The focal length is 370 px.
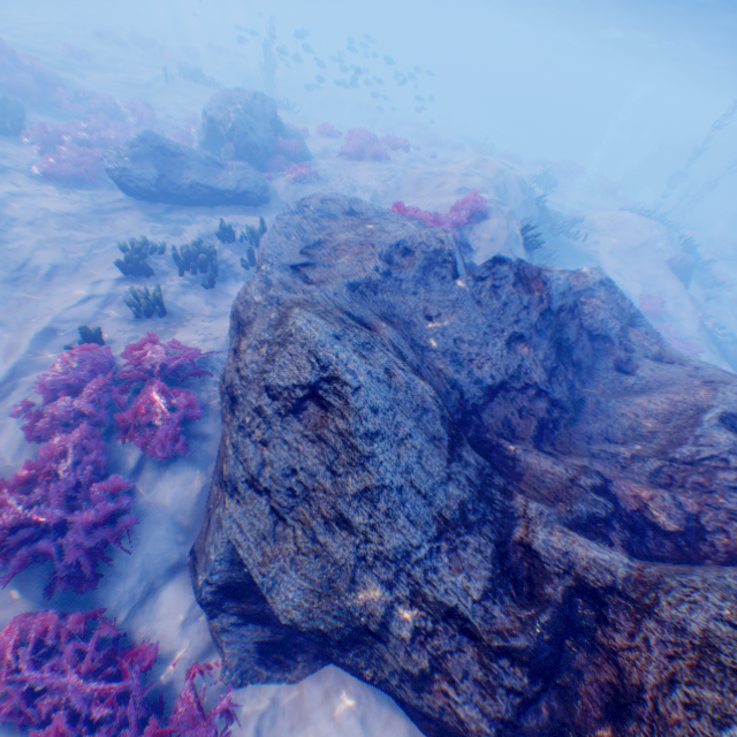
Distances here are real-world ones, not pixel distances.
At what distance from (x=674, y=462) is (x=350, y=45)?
3186 centimetres

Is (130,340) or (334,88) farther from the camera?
(334,88)

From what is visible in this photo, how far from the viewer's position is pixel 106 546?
531 cm

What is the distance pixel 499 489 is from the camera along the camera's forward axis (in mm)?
4289

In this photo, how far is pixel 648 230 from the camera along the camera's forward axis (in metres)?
20.4

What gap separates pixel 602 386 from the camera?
6.59 metres

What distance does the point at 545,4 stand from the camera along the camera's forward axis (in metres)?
37.0

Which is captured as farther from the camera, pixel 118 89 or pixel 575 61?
pixel 575 61

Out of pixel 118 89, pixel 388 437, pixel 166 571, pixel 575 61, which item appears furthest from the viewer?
pixel 575 61

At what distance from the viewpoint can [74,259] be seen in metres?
9.76

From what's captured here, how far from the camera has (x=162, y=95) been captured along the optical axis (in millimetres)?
22719

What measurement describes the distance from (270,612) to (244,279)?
8.95 m

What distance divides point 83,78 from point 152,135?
13.9 meters

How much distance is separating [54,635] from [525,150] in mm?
65355

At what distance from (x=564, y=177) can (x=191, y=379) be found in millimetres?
37139

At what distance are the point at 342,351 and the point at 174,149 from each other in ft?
41.4

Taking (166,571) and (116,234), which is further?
(116,234)

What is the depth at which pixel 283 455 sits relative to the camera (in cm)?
448

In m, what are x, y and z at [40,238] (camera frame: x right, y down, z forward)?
(-8.84, -3.49, 9.94)

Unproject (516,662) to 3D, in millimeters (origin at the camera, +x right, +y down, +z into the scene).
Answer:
(1366, 2717, 3402)

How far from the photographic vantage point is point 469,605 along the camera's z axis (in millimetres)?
3590

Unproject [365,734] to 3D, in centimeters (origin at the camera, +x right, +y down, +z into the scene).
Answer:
(-3, 436, 439)

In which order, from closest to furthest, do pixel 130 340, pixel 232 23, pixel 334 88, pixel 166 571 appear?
pixel 166 571, pixel 130 340, pixel 334 88, pixel 232 23
